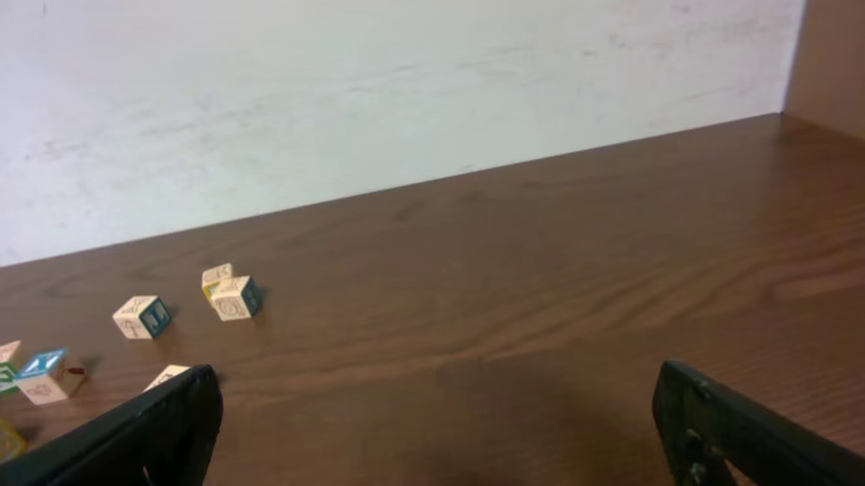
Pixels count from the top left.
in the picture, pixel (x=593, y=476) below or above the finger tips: below
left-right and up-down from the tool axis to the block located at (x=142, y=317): left: 0.265 m, down: 0.160 m
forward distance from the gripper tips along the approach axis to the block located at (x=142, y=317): 0.262 m
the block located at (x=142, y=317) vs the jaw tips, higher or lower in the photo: higher
